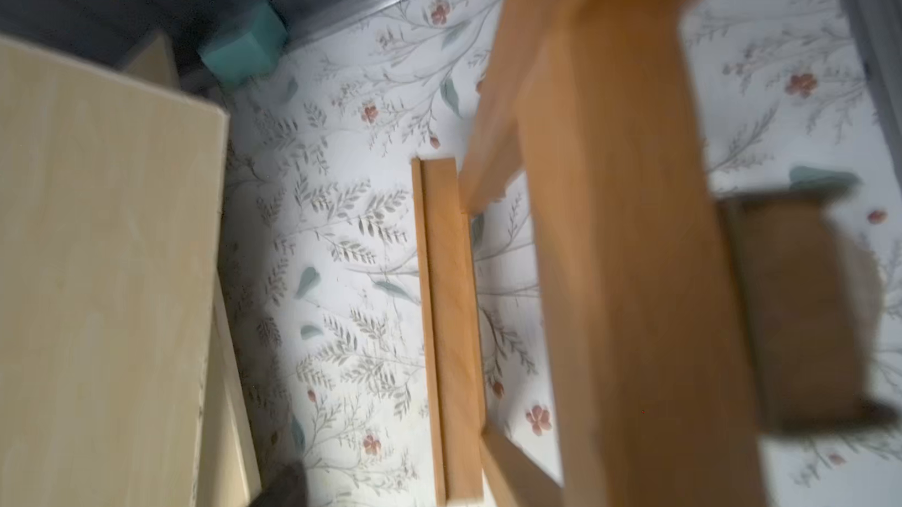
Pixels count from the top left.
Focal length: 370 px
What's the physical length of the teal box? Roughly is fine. 8 cm
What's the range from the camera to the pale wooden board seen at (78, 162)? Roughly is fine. 17 cm
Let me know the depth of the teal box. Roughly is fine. 33 cm
